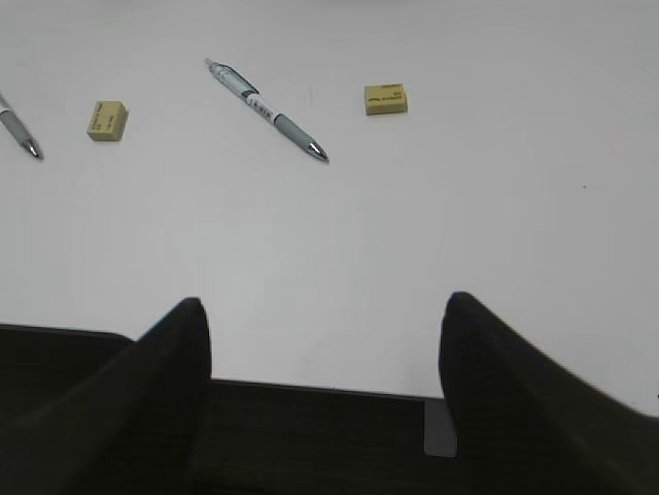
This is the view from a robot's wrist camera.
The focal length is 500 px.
How far away from the viewer does point x=114, y=436 sit (centimeters)? Round it. Format: JSON
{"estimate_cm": 7}
Which of these two is further from the camera: point x=163, y=421, point x=212, y=125? Format: JSON
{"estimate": "point x=212, y=125"}
What's the distance from my viewpoint to point x=499, y=69 (centimeters)? Round it. Format: JSON
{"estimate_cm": 43}
I want to know how far point x=370, y=131 is from the camera. Report lengths in centimeters. Round it. Format: JSON
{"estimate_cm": 40}
What's the camera depth reading for point x=31, y=141 (centimeters)? Round it. Format: JSON
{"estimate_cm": 40}
